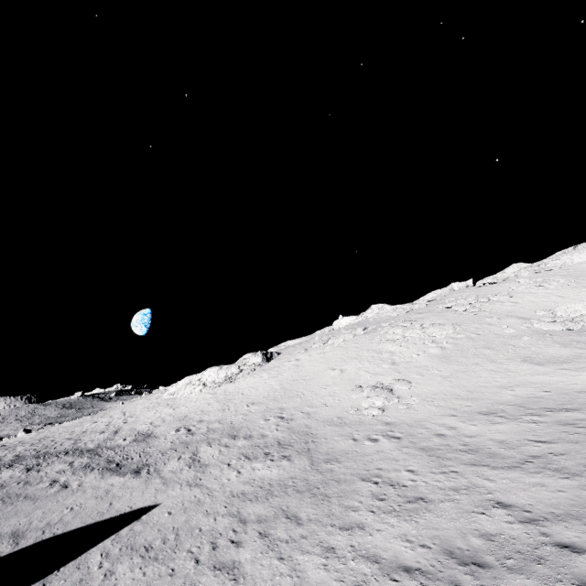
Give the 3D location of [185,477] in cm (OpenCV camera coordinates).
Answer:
(-565, 969, 1539)

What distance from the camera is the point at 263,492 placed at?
12.8 m

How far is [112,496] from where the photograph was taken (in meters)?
14.5

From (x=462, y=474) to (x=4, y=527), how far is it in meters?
19.4

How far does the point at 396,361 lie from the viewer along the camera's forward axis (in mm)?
26219

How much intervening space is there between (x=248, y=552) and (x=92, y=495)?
34.5 feet

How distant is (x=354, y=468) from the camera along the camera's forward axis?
520 inches

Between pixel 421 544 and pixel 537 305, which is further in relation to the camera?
pixel 537 305

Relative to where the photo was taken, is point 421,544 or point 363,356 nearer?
point 421,544

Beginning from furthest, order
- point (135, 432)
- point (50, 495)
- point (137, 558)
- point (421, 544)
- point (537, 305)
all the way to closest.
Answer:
point (537, 305), point (135, 432), point (50, 495), point (137, 558), point (421, 544)

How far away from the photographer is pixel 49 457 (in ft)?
73.2

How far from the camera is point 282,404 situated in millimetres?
24156

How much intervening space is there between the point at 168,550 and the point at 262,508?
11.3 feet

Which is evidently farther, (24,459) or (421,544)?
(24,459)

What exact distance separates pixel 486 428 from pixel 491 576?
28.5ft

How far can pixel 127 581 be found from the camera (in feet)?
29.1

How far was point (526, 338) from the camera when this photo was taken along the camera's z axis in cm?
2364

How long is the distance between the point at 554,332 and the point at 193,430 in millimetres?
29906

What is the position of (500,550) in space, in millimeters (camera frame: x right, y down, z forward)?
(5190, 6450, 7332)

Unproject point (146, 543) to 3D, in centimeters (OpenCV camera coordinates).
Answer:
(-528, 905, 1059)

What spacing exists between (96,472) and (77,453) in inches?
253

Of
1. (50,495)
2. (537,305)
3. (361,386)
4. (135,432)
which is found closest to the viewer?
(50,495)

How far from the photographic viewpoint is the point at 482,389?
18469 mm
